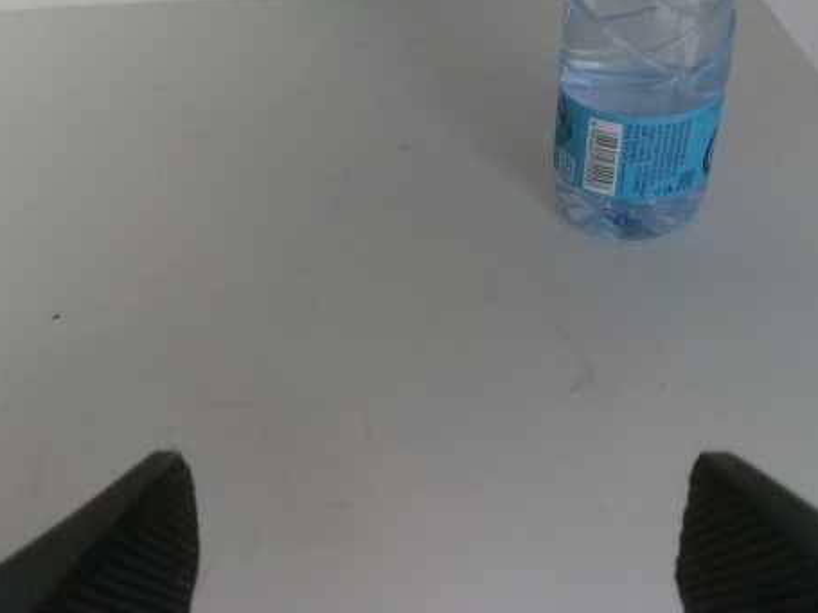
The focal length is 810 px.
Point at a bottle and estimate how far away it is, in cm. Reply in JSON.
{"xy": [651, 18], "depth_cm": 29.5}
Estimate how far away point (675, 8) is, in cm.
29.2
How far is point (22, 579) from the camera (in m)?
0.081
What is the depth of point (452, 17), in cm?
54.8
